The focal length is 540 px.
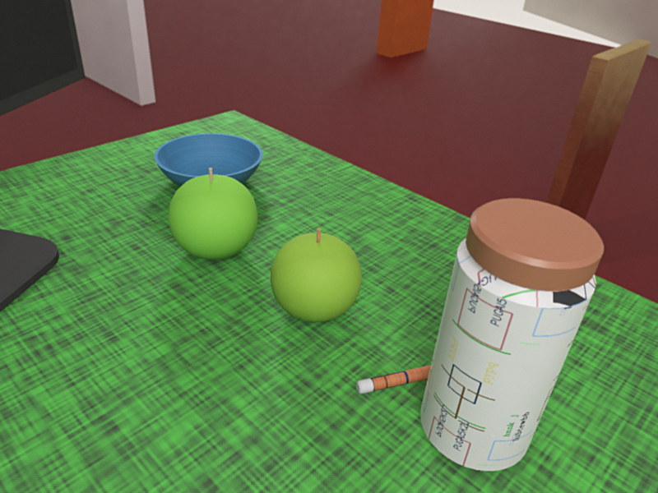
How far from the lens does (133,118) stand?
8.024ft

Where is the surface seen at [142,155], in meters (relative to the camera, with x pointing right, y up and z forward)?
(-0.202, 0.099, 0.590)

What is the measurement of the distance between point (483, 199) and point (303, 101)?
118.7 cm

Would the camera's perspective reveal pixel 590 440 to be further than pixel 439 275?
No

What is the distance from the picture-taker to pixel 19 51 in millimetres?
446

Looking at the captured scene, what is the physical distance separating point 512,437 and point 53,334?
0.289m

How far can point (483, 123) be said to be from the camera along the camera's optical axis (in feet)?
8.720

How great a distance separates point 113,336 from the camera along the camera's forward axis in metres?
0.359

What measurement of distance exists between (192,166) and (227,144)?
0.142 feet

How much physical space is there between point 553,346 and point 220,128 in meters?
0.522

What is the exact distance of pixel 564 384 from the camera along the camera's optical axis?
0.348 m

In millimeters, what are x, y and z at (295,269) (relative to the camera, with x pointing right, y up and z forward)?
(-21, -15, 350)

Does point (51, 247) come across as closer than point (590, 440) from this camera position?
No

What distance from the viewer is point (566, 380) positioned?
351mm

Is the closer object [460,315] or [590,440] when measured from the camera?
[460,315]

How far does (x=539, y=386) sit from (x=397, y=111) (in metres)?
2.601

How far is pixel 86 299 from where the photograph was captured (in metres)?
0.389

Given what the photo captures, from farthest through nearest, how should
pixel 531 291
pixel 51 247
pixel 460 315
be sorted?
pixel 51 247 → pixel 460 315 → pixel 531 291

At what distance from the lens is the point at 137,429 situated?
0.301 meters

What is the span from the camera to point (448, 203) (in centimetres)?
195.6

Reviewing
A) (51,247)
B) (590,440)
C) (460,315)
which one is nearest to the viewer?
(460,315)

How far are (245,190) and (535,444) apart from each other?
0.266m

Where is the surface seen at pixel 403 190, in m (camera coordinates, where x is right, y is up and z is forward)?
(0.077, 0.058, 0.559)
